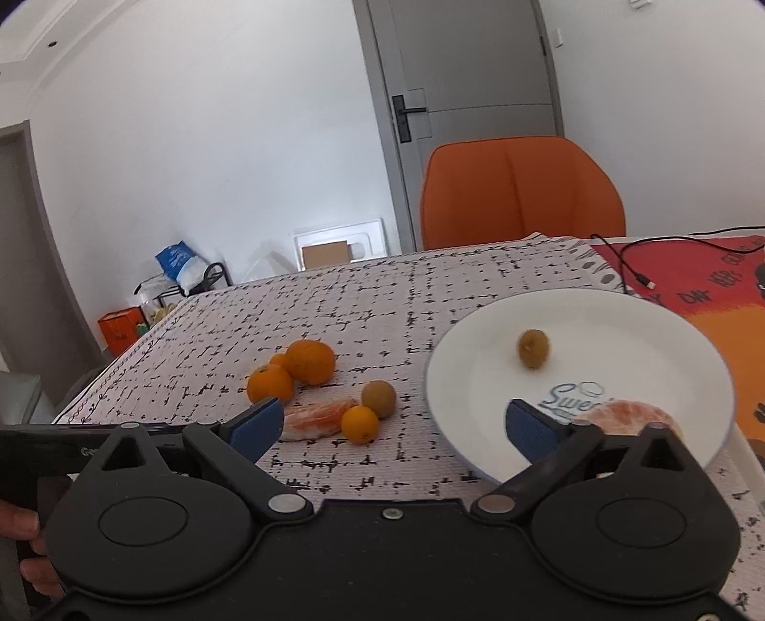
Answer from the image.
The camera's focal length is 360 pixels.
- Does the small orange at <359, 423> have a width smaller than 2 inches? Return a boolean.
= true
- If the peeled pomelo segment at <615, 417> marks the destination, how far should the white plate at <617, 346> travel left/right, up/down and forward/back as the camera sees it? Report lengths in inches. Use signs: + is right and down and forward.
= -1.9, 1.3, -2.7
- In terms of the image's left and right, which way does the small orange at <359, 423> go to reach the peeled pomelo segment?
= right
